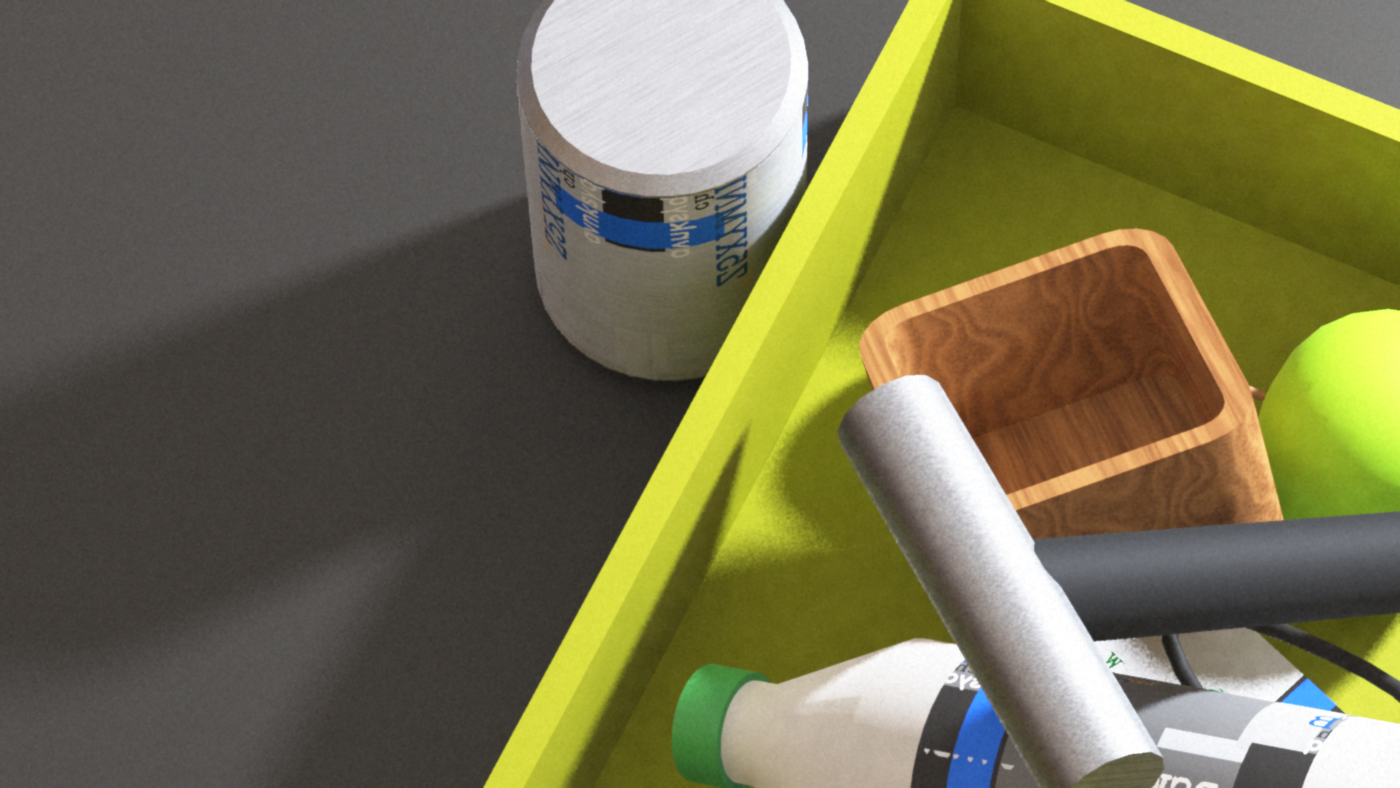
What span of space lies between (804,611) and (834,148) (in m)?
0.123

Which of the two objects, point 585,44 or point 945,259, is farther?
point 945,259

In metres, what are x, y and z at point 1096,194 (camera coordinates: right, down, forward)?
(0.109, -0.055, 1.296)

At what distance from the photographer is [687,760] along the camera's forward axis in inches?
45.99

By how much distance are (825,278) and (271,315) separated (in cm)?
15.8

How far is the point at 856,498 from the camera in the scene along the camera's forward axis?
1.255m

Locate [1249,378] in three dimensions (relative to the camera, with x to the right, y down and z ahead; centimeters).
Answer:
(14.8, -0.4, 126.9)

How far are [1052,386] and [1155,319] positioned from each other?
0.032m

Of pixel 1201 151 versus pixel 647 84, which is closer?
pixel 647 84

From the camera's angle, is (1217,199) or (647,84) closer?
(647,84)

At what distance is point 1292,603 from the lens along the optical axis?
110.5 centimetres

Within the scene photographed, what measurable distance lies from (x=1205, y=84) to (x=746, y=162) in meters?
0.136

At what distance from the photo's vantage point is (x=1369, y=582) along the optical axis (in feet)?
3.669

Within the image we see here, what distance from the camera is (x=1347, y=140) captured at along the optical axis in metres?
1.230

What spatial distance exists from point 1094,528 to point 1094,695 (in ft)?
0.361

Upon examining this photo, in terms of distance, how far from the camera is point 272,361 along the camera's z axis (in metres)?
1.280

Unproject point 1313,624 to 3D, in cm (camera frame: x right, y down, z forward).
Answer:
(16.1, 6.0, 123.6)

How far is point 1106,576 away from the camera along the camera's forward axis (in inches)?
42.06

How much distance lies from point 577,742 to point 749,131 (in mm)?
159

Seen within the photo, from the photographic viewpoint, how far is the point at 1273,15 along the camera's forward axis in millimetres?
1324

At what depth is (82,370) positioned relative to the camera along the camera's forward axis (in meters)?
1.279
